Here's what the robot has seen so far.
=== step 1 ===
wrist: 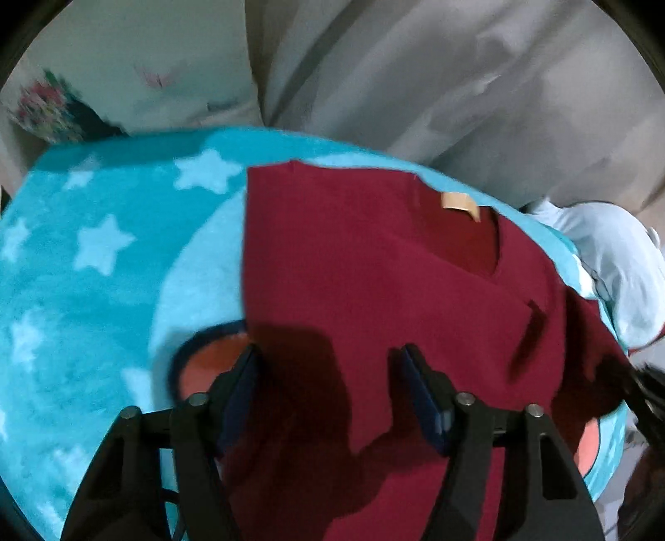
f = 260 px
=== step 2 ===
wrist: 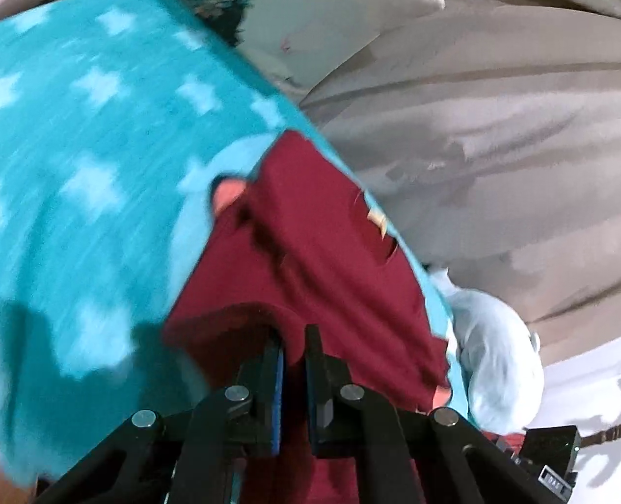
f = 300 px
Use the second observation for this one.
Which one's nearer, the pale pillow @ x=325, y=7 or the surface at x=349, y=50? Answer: The pale pillow @ x=325, y=7.
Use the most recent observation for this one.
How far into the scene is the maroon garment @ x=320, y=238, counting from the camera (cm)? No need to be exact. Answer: 32 cm.
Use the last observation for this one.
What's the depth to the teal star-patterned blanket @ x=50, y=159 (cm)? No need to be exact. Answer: 16 cm.
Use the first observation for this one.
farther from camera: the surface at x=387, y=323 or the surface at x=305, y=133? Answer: The surface at x=305, y=133.
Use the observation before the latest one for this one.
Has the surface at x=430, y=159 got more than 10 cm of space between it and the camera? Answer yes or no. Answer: Yes.
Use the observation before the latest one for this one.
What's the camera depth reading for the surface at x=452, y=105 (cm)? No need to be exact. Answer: 20 cm.
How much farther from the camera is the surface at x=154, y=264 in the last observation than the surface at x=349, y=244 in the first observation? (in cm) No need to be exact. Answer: 5 cm.
